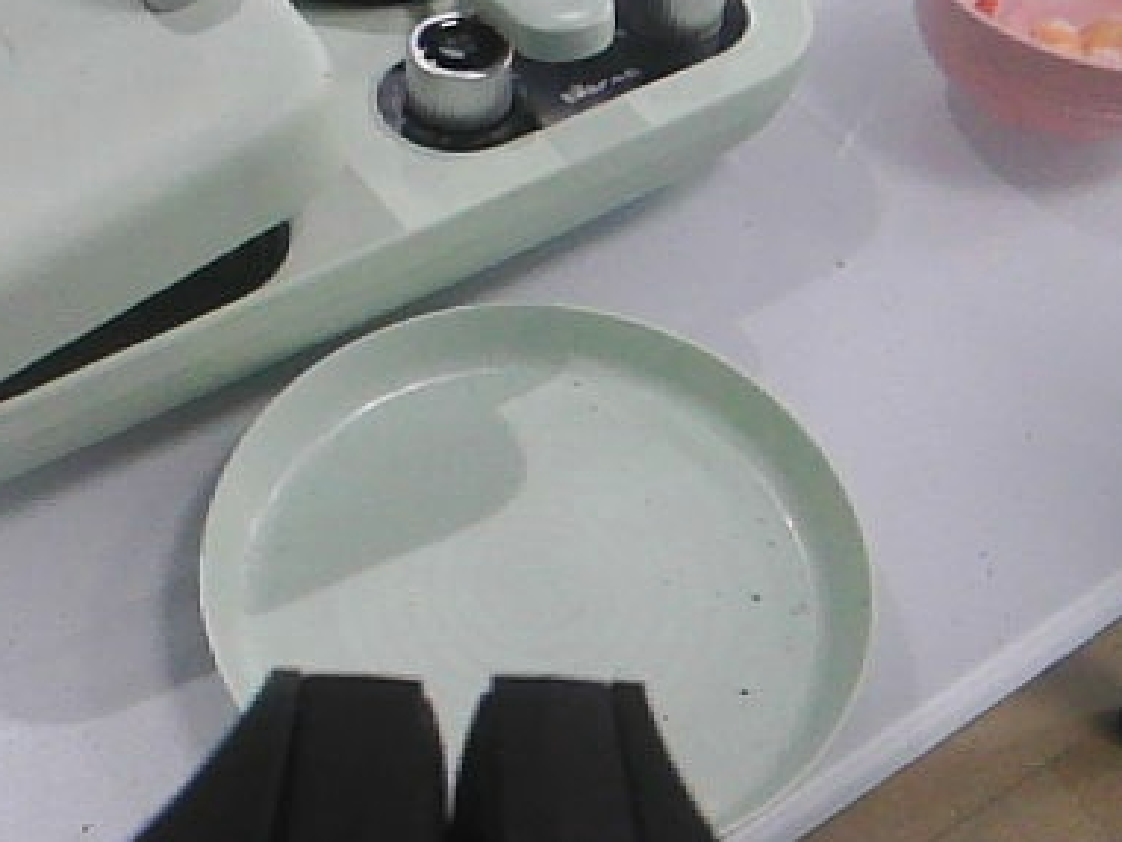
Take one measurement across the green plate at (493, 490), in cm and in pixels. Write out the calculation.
Actual size ≈ 18.5 cm
Edge pixels: (233, 456), (870, 627)
Size in the image = √((870 - 233)² + (627 - 456)²) = 660 px
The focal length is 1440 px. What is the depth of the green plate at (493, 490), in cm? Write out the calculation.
Distance from the camera = focal length × actual size / size in the image = 1440 × 18.5 / 660 = 40.4 cm
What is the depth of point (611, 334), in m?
0.453
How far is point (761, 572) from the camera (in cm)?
41.7
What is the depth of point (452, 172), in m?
0.435
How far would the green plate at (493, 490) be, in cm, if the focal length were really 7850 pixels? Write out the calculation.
Distance from the camera = focal length × actual size / size in the image = 7850 × 18.5 / 660 = 220.0 cm
